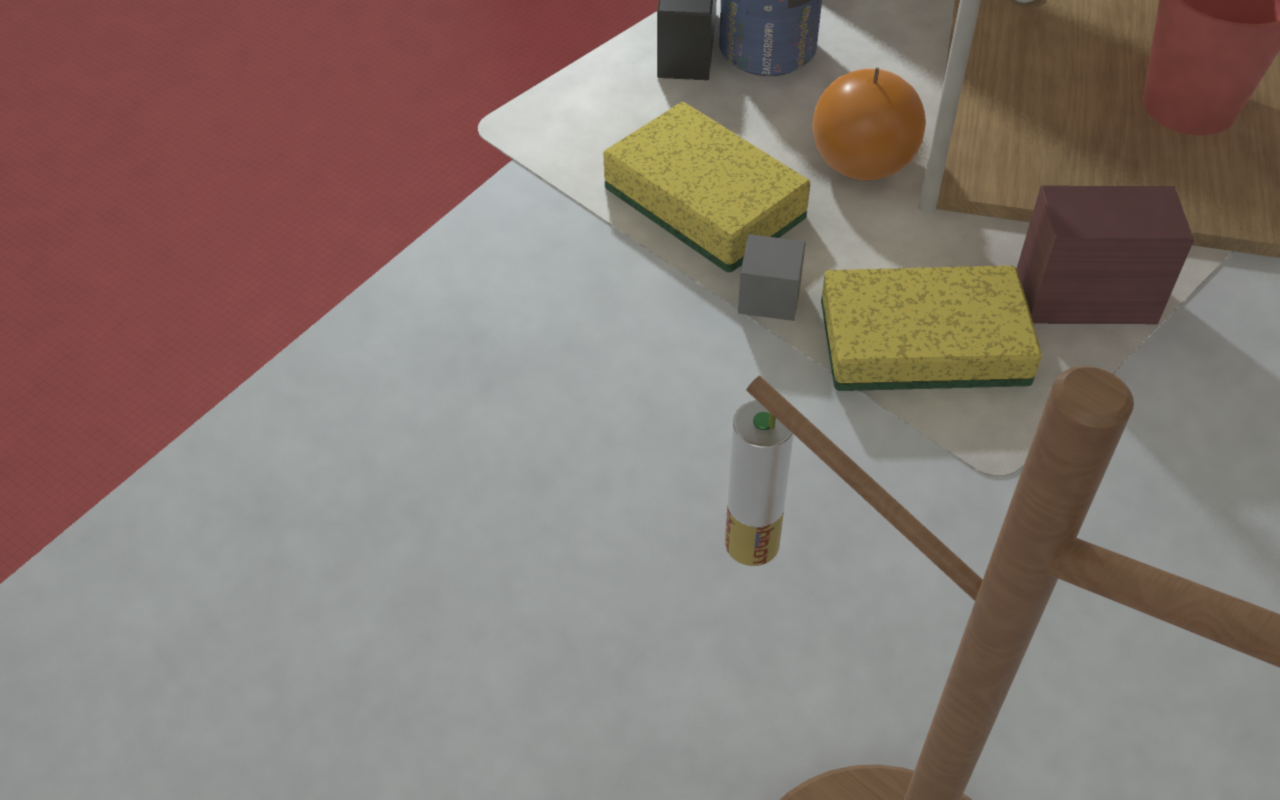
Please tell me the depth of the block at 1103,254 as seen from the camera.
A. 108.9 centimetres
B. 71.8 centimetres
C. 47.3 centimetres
B. 71.8 centimetres

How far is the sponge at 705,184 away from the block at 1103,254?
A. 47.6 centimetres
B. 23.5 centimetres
B. 23.5 centimetres

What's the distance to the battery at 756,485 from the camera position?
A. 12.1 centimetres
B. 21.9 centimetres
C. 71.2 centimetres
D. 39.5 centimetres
D. 39.5 centimetres

